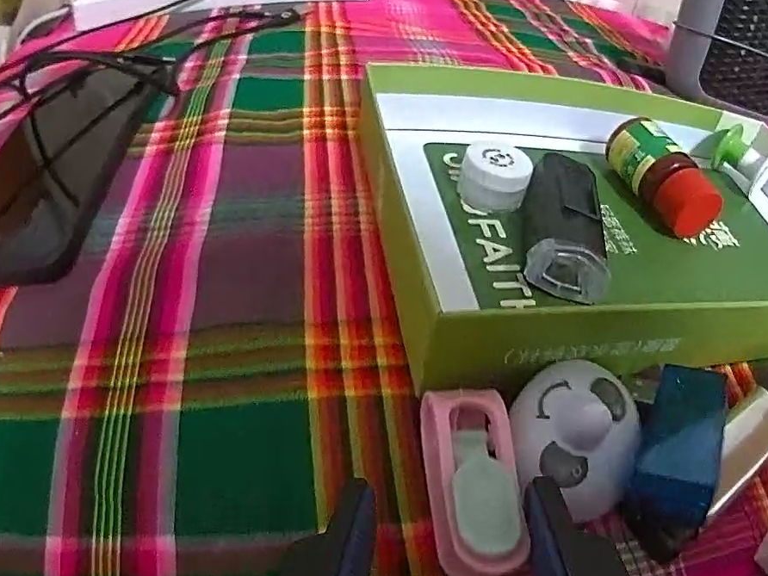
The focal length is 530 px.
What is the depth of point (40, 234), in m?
0.151
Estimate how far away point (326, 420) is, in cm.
13.9
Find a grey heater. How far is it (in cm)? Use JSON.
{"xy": [745, 33], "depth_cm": 27.4}
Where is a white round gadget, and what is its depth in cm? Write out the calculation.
Pixel: (496, 173)
Edges: (461, 169), (527, 186)
Span in the image = sqrt((527 - 461)^2 + (186 - 169)^2) = 68 px
Physical span ≈ 2.5 cm
Depth = focal length * physical span / span in the image = 530 * 2.5 / 68 = 19.5 cm
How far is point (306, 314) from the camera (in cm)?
15.8
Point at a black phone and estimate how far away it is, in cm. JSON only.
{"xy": [22, 223], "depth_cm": 15.2}
